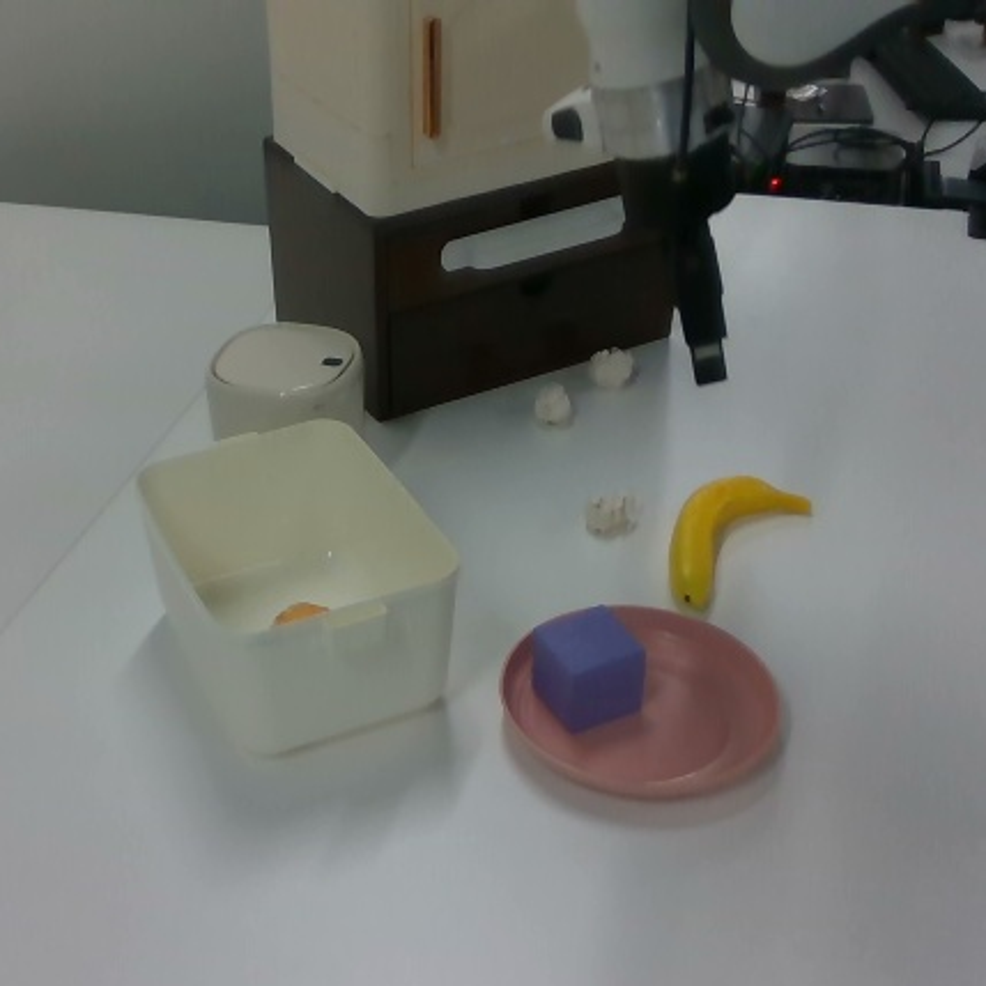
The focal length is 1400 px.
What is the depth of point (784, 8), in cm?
75.6
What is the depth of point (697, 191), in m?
0.93
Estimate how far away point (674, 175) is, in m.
0.93
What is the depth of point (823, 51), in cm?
77.2
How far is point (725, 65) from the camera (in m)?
0.80
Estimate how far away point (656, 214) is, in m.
0.95
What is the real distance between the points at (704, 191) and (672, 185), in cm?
2.3
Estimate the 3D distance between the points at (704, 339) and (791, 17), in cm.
24.1
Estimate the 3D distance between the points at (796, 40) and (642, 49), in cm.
13.0
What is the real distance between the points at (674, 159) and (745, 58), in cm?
17.4
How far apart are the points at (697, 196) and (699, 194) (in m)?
0.002
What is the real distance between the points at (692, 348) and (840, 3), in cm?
27.6
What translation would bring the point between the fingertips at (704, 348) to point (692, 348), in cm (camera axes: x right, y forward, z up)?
-2.3, -5.2, -0.8
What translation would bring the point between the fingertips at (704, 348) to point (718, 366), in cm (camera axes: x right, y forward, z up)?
-0.6, -5.5, -2.1
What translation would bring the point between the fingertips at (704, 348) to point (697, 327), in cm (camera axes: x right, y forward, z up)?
-2.8, -8.1, 0.2
